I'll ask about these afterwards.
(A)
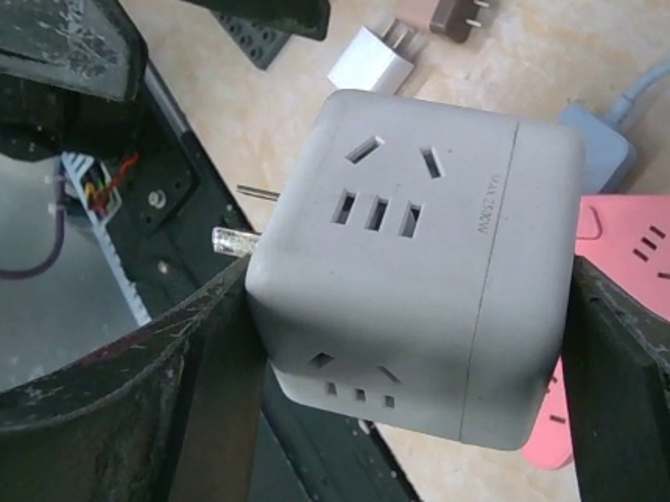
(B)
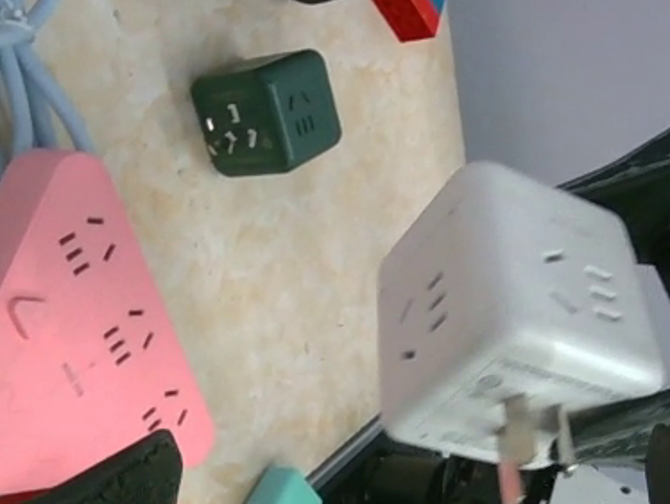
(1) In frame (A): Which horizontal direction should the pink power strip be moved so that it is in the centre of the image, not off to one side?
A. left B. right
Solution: A.
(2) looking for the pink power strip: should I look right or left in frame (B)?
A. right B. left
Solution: B.
